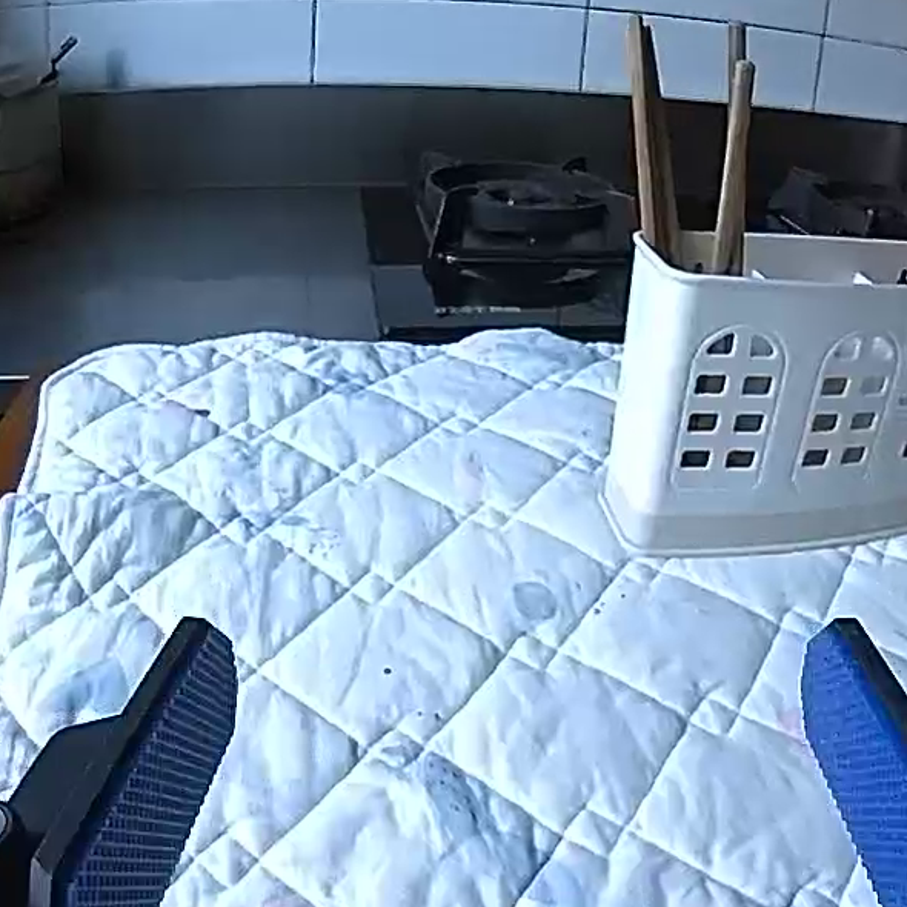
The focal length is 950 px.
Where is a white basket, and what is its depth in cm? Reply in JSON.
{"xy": [801, 400], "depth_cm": 42.4}
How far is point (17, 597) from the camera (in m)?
0.375
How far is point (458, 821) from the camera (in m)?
0.298
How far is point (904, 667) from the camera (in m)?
0.381
